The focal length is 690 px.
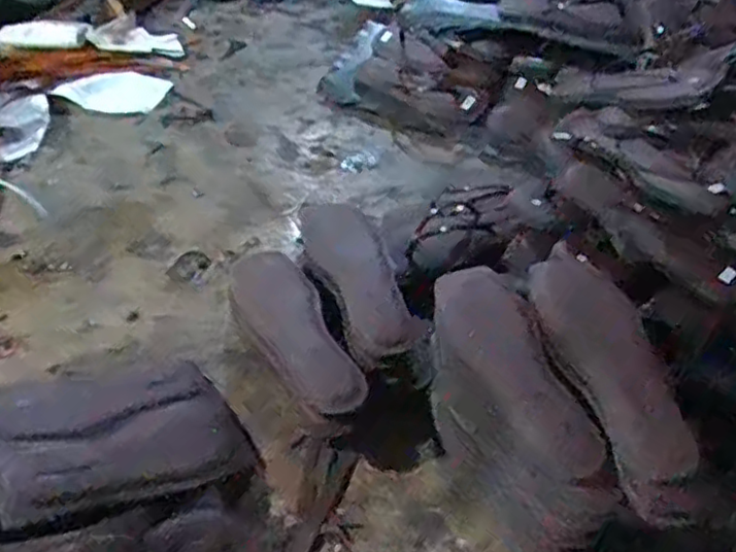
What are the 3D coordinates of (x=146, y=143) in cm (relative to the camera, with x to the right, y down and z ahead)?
(-34.9, -20.9, 109.6)

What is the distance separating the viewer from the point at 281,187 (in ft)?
3.452

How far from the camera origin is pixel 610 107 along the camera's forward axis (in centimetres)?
100.6

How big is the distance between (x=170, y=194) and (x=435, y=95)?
1.538 ft

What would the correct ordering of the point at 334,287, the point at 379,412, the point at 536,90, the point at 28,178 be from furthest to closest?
the point at 536,90
the point at 28,178
the point at 334,287
the point at 379,412

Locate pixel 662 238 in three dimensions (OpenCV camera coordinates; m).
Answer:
(0.344, -0.044, 0.810)

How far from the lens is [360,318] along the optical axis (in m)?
0.764

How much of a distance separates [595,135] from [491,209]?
6.65 inches

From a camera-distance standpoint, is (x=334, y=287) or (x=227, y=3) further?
(x=227, y=3)

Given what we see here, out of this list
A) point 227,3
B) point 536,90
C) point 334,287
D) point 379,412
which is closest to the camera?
point 379,412

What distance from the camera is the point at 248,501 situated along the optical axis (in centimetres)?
65.4

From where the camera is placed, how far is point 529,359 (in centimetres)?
72.0

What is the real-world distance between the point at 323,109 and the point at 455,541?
30.58 inches

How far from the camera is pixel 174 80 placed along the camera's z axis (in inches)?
48.35

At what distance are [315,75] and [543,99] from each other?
16.35 inches

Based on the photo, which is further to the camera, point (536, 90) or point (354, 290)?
point (536, 90)

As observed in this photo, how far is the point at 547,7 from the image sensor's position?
1235 millimetres

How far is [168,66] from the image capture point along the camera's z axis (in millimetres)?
1251

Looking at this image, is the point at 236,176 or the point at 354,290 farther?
the point at 236,176

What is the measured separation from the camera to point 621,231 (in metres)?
0.845

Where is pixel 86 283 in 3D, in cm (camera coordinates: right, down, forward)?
(-35.8, 1.0, 88.0)

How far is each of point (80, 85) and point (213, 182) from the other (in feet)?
1.045

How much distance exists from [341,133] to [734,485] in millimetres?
757
